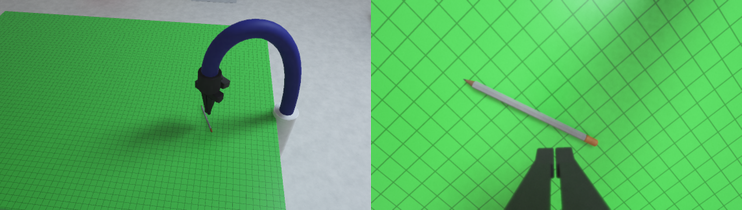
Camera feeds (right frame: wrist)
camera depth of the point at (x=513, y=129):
16.3 cm.
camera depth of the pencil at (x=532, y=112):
15.3 cm.
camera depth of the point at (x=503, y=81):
15.4 cm.
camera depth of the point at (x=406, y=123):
15.9 cm.
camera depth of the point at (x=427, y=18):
14.2 cm.
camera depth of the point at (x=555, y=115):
16.1 cm.
